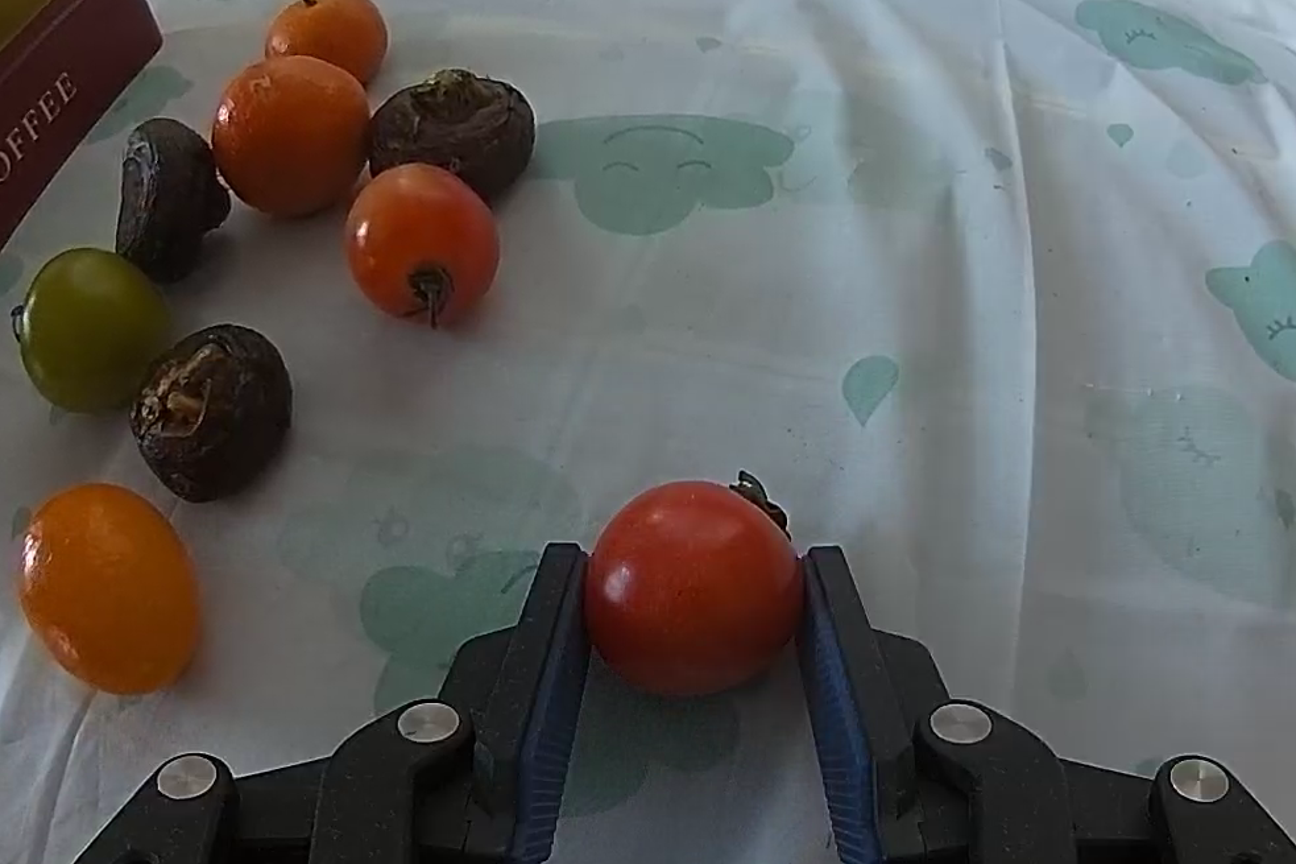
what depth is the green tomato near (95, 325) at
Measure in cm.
13.8 cm
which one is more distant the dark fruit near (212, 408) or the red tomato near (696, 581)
the dark fruit
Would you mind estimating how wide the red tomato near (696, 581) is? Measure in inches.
1.2 in
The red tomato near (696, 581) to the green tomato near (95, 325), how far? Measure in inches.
5.3 in
